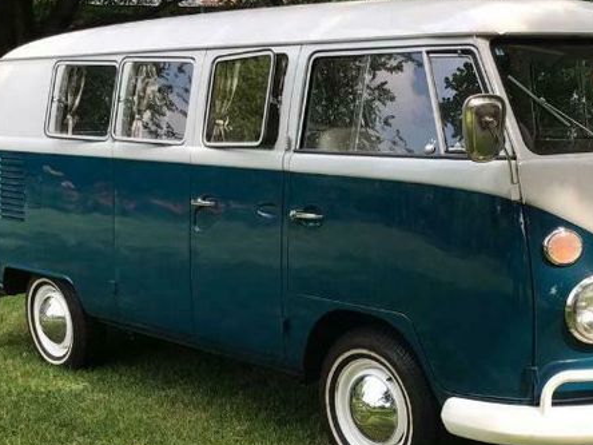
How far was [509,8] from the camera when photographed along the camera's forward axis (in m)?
4.40

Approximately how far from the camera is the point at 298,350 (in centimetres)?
502

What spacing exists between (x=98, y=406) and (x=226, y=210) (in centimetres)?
155

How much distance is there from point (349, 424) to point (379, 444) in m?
0.21

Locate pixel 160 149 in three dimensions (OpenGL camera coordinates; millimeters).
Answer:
(-770, 415, -5767)

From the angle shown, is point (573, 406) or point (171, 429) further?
point (171, 429)

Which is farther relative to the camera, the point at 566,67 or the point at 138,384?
the point at 138,384

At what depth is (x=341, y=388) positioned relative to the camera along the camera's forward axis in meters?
4.87

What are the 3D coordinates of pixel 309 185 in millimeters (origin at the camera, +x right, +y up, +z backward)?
(64, 179, -4854)

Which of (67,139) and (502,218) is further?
(67,139)

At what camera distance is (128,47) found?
20.1 ft

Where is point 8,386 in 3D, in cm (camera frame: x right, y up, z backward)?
(-183, -105, -641)

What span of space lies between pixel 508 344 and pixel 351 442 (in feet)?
3.67

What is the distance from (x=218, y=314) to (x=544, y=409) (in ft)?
6.78

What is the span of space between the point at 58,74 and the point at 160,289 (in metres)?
1.79

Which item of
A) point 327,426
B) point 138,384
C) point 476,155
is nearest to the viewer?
point 476,155

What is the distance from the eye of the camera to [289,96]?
5.02 m

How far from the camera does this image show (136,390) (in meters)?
6.25

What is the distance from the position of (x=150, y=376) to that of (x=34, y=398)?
2.55ft

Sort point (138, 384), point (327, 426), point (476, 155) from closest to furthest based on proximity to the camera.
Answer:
point (476, 155)
point (327, 426)
point (138, 384)

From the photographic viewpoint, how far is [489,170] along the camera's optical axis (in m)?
4.11

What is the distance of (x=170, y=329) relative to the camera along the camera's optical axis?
5.85 meters

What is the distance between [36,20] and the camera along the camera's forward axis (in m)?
20.4
